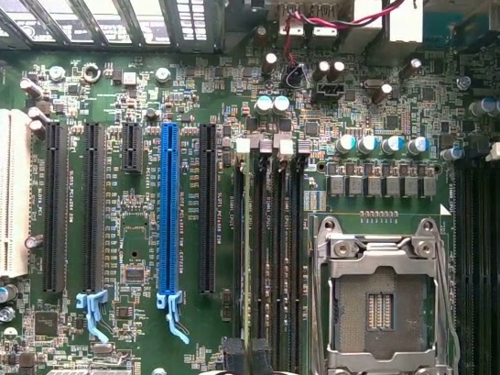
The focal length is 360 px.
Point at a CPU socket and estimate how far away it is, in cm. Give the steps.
Position in the image: (381, 303)
Edge pixels: (310, 310), (449, 310)
Apparent size = 449 - 310 = 139 px
Actual size ≈ 7.8 cm
Distance = focal length * actual size / apparent size = 360 * 7.8 / 139 = 20.2 cm
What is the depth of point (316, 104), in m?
0.205
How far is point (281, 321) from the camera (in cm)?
19.7
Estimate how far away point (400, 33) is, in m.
0.176
